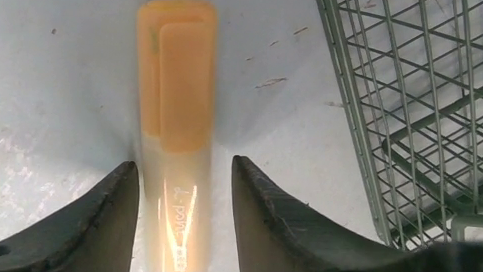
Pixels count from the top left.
Only counting the approach direction, the yellow highlighter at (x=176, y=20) is forward of the fingertip plane by 1.5 centimeters.
